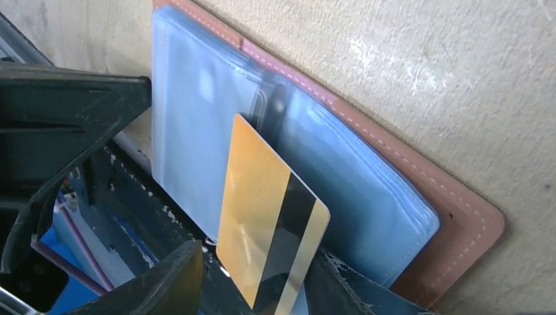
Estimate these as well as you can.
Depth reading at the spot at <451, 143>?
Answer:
4.1 in
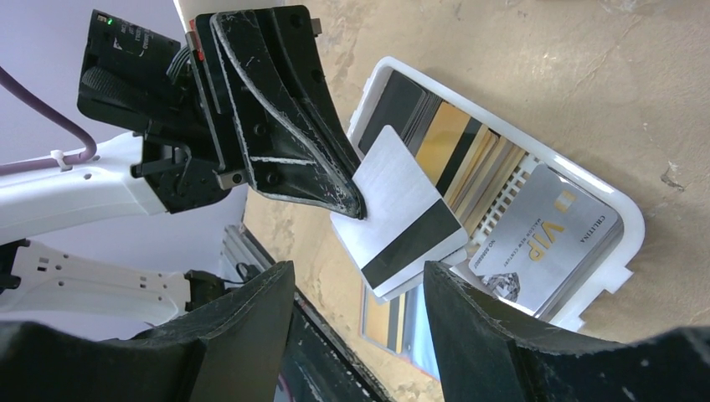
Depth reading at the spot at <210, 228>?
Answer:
32.4 in
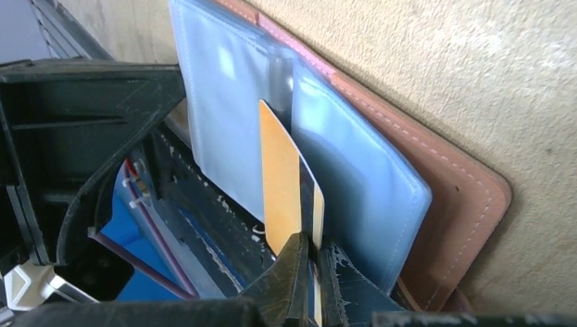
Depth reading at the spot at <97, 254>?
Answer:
10.9 in
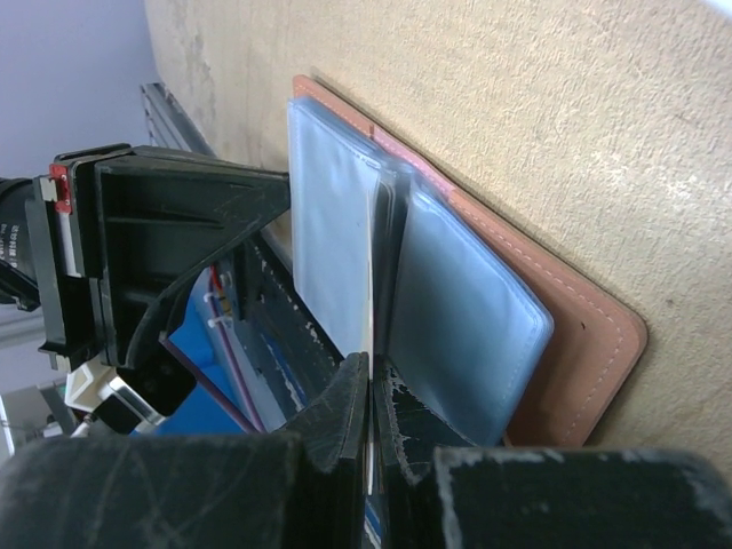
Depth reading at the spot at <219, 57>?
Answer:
12.2 in
